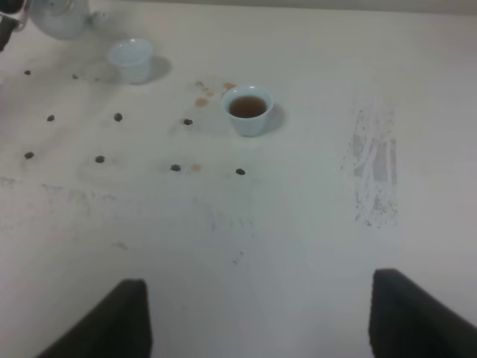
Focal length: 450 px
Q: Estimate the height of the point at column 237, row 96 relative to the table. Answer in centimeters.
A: approximately 3.9 cm
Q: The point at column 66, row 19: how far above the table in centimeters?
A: approximately 8.2 cm
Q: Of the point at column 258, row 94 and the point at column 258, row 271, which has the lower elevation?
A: the point at column 258, row 271
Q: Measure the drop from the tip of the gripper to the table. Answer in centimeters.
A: approximately 25.3 cm
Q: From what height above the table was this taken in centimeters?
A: approximately 36.3 cm
